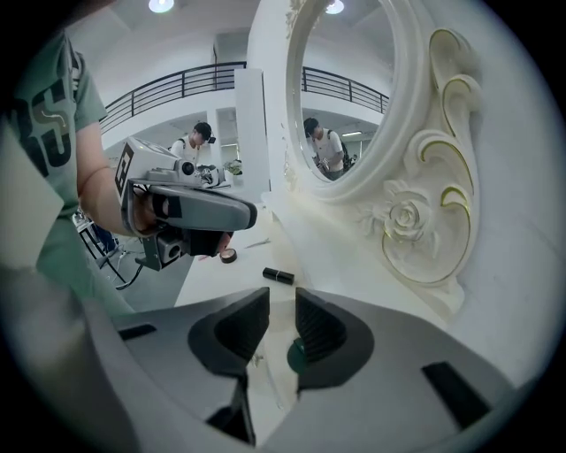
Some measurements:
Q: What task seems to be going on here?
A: Someone seems to be using hand-held grippers to handle or tidy small items on a white dressing table.
Q: The black lipstick seen at (278, 276) closer than the point seen at (229, 256)? (yes/no)
A: Yes.
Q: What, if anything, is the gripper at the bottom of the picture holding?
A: It doesn't appear to be holding anything, as its jaws are open with a gap between them.
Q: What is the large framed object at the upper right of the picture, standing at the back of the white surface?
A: An oval mirror with an ornate white frame
Q: Between the point at (238, 116) and the point at (236, 296), which is nearer the lens?
A: The point at (236, 296).
Q: Tell me how far it is between the point at (297, 267) and the black lipstick seen at (278, 276).
A: Around 6.1 centimeters.
Q: What is the direct line distance between the point seen at (229, 256) and the point at (236, 313)?
A: Around 32.7 centimeters.
